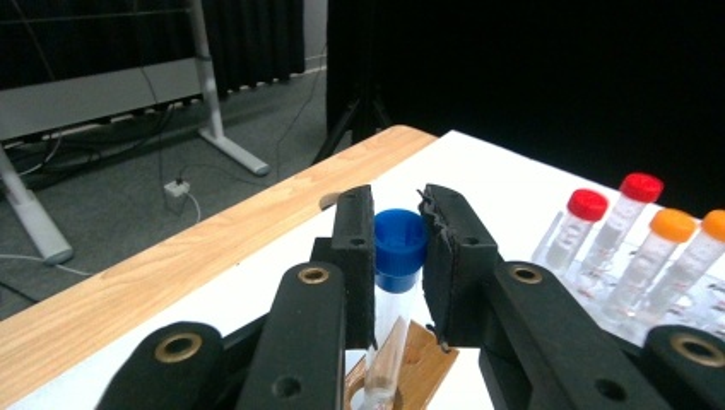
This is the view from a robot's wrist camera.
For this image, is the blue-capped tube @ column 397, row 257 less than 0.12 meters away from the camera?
Yes

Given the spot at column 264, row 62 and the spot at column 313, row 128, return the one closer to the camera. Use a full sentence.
Of the spot at column 264, row 62 and the spot at column 313, row 128, nearest the camera position is the spot at column 313, row 128.

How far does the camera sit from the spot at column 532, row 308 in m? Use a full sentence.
Along the camera's viewing axis, the spot at column 532, row 308 is 0.06 meters out.

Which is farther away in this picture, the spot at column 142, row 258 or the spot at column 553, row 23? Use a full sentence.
When the spot at column 142, row 258 and the spot at column 553, row 23 are compared by camera distance, the farther is the spot at column 553, row 23.

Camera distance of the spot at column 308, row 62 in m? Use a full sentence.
The distance between the lens and the spot at column 308, row 62 is 2.57 meters.

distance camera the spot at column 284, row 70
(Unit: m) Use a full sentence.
In this image, the depth of the spot at column 284, row 70 is roughly 2.38 meters.

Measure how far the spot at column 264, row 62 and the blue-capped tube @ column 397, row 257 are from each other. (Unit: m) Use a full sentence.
The blue-capped tube @ column 397, row 257 lies at a distance from the spot at column 264, row 62 of about 2.40 meters.

